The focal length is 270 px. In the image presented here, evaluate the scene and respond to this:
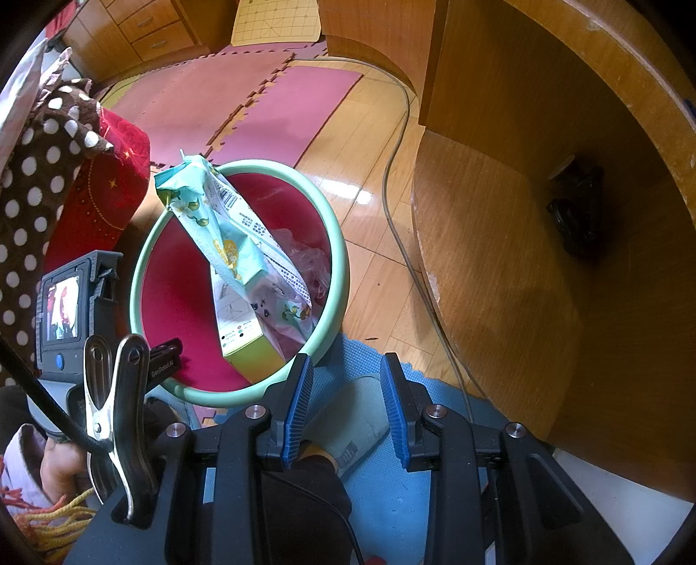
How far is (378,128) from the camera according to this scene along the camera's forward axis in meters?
0.567

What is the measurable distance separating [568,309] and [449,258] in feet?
0.764

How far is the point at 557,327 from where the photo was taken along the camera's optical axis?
326mm

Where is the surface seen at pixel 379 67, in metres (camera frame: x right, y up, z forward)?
(0.097, 0.658, 0.624)

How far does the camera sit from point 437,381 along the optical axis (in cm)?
43.7

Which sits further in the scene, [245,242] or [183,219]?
[245,242]

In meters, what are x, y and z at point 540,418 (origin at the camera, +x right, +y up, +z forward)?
(0.298, -0.208, 0.298)

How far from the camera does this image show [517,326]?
0.334 m

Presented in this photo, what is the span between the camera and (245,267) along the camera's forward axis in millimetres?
206

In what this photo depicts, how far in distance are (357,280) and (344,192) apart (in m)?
0.186

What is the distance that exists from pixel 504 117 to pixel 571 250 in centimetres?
24.4

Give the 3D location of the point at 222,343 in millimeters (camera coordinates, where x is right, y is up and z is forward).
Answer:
(-110, -52, 213)

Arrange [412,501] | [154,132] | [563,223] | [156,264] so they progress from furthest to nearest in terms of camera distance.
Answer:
[154,132]
[412,501]
[563,223]
[156,264]

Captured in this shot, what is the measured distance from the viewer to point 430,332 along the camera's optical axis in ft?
1.514

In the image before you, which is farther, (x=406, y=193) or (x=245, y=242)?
(x=406, y=193)

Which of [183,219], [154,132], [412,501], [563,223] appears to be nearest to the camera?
[183,219]

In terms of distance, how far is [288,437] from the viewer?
7.0cm

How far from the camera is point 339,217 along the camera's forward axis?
1.705 ft

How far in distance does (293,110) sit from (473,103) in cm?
47.1

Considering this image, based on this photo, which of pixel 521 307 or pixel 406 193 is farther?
pixel 406 193

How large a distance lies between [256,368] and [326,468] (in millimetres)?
198

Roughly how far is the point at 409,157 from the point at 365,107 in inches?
7.78

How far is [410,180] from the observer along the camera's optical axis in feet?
1.740
